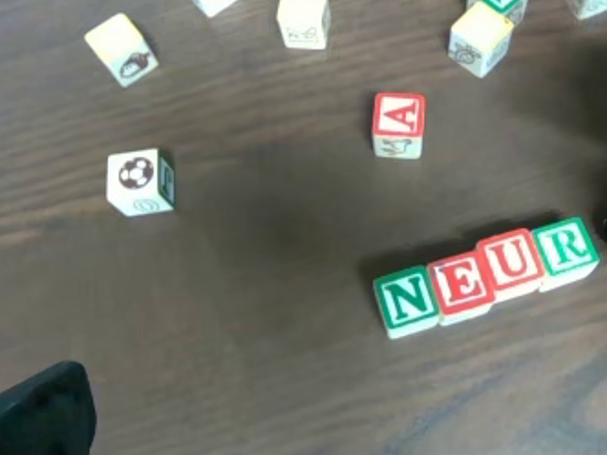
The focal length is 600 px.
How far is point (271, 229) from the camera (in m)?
0.365
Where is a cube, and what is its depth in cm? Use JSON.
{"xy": [401, 123], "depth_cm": 35.6}
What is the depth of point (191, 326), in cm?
34.4
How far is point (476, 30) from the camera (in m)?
0.378
